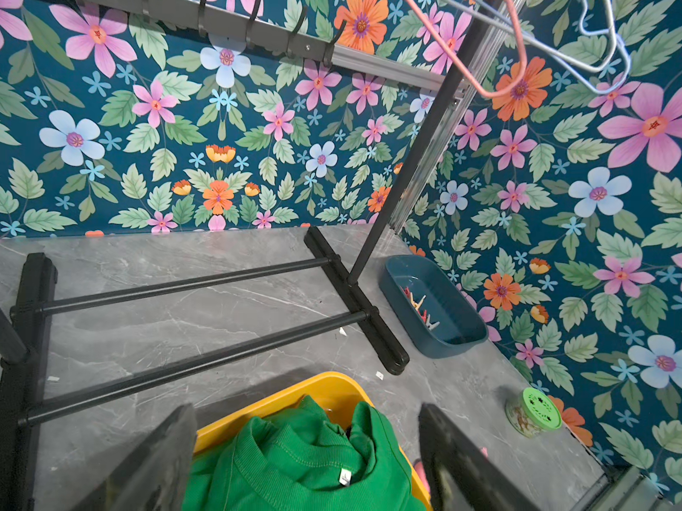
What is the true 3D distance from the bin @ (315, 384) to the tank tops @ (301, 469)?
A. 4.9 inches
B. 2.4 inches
A
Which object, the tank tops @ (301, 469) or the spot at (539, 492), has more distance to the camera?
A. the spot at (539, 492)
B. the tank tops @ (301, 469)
A
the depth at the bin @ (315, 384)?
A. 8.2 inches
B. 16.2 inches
B
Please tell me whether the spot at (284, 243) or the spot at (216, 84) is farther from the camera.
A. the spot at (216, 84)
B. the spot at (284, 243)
B
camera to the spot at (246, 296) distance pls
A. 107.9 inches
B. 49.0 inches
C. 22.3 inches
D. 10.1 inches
C
